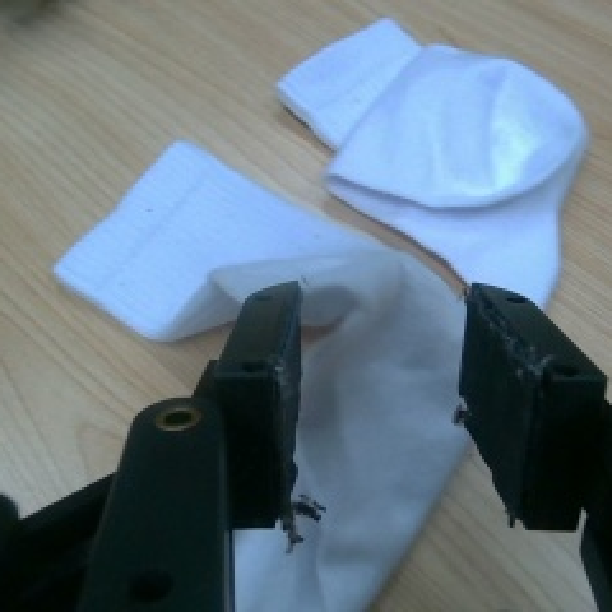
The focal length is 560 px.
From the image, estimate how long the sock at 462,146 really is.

I'd guess 11.5 cm.

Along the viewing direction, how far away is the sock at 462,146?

Its depth is about 20.0 cm.

